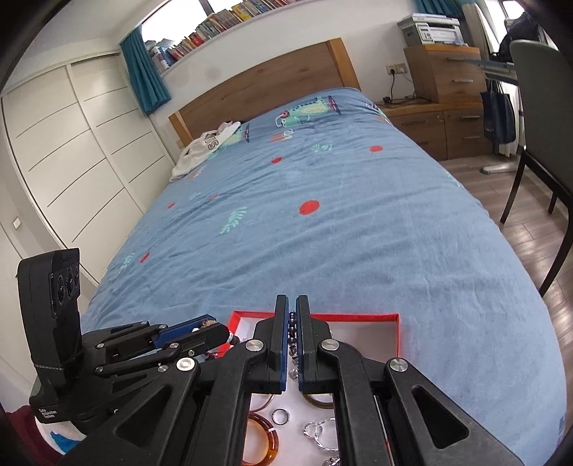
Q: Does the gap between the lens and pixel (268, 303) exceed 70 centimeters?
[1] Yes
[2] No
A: 2
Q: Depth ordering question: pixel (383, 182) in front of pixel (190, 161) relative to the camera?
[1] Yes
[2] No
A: 1
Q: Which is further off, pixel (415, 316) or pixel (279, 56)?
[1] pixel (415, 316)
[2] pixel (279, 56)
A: 2
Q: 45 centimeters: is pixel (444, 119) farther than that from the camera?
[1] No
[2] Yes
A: 2
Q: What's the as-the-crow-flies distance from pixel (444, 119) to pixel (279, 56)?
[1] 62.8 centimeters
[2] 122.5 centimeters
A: 2
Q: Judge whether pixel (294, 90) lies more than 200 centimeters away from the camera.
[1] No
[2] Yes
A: 1
